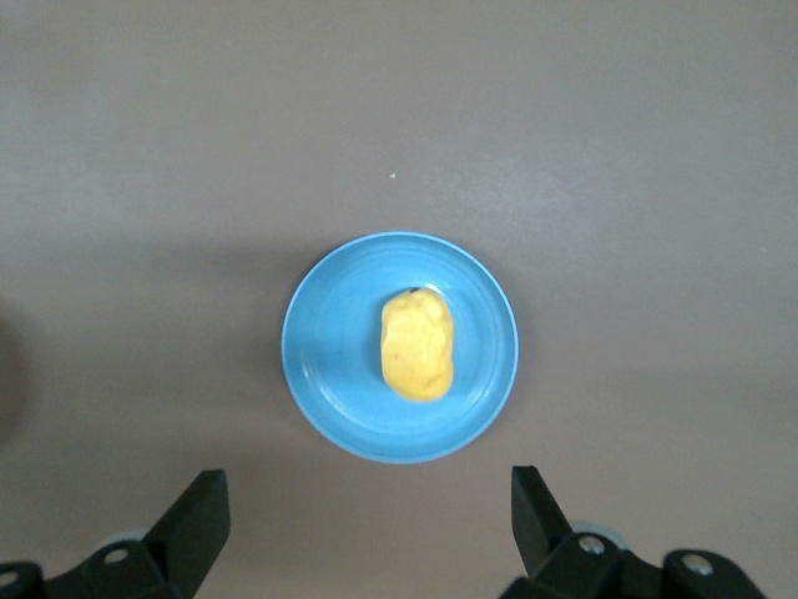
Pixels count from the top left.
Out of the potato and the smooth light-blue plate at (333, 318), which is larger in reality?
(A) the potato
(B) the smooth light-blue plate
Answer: (B)
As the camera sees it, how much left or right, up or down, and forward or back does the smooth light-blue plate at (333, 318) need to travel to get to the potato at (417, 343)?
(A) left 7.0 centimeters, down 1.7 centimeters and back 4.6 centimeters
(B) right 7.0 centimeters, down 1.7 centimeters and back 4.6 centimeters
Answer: (B)
